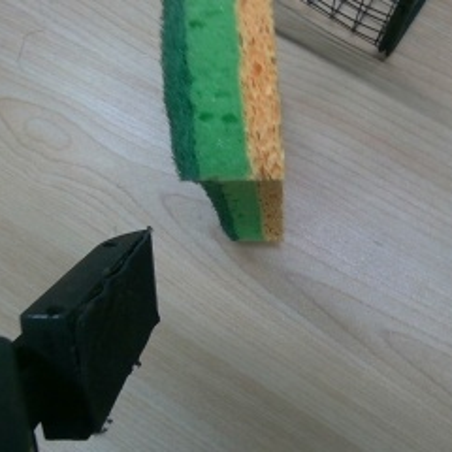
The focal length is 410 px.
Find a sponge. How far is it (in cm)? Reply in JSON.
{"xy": [230, 104], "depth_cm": 9.4}
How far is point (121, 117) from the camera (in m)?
0.20
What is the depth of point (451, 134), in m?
0.20
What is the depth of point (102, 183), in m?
0.19
